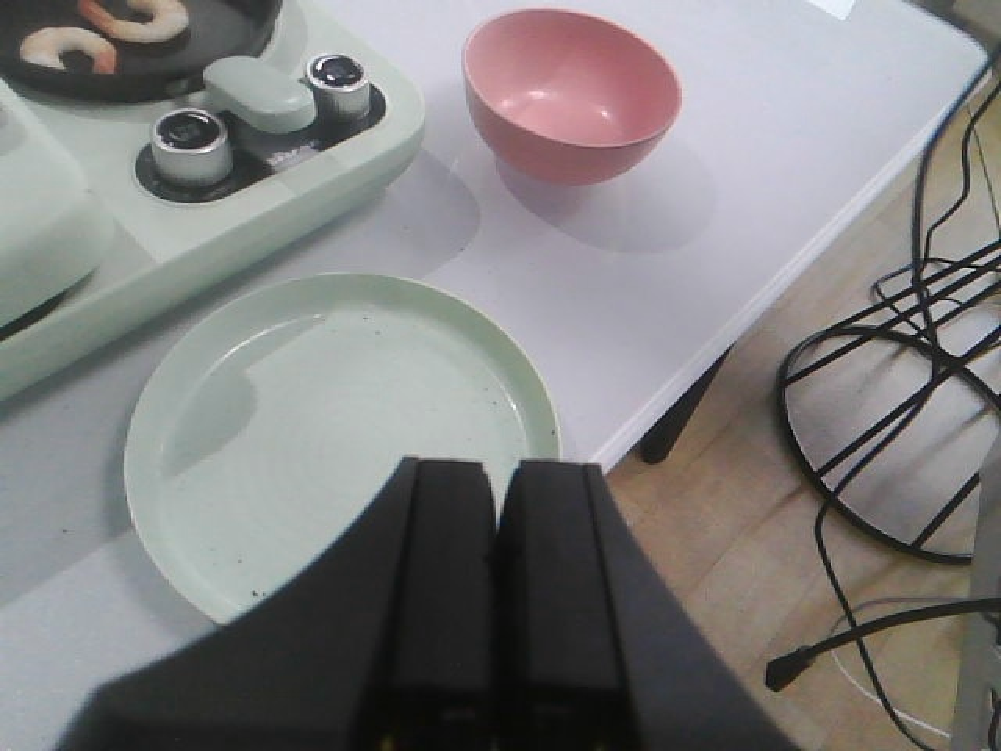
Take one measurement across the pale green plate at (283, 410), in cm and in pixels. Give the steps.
Real span ≈ 18.3 cm
Edges: (129, 504), (510, 341)
Apparent span = √((510 - 129)² + (504 - 341)²) = 414 px
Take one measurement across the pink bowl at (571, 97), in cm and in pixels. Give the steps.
Real span ≈ 13.9 cm
Edges: (466, 97), (681, 97)
Apparent span = 681 - 466 = 215 px
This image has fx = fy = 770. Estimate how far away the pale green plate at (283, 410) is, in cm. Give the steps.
Distance = focal length · real span / apparent span = 770 · 18.3 / 414 = 34.0 cm
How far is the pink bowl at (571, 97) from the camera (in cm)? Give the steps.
Distance = focal length · real span / apparent span = 770 · 13.9 / 215 = 49.8 cm
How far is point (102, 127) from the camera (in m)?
0.371
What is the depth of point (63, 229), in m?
0.285
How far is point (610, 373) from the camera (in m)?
0.412
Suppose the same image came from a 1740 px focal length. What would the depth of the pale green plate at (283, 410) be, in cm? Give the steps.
Distance = focal length · real span / apparent span = 1740 · 18.3 / 414 = 76.9 cm
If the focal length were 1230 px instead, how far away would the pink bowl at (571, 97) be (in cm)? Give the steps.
Distance = focal length · real span / apparent span = 1230 · 13.9 / 215 = 79.5 cm
